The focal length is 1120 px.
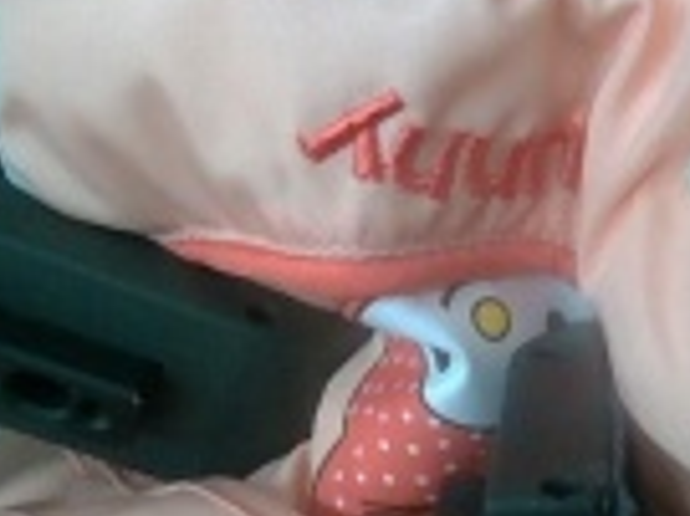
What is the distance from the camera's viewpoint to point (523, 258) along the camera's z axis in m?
0.096

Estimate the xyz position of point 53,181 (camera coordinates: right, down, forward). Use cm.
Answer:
(-2.4, -0.6, 10.3)

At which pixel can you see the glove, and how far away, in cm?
(534, 12), 8.4 cm

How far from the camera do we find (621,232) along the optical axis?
8.6 cm

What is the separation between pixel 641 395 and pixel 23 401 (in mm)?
51

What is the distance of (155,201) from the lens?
9.8 cm

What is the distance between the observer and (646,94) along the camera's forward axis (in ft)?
0.270

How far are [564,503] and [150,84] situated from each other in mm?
47

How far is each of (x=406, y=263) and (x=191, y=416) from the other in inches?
0.86

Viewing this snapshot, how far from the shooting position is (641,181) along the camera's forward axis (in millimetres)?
84

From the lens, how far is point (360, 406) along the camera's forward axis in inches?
3.80

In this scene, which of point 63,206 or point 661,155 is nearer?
point 661,155

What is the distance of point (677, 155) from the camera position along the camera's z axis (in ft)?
0.264

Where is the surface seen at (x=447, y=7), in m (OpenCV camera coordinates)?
(0.008, -0.018, 0.084)

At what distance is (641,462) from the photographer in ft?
0.280
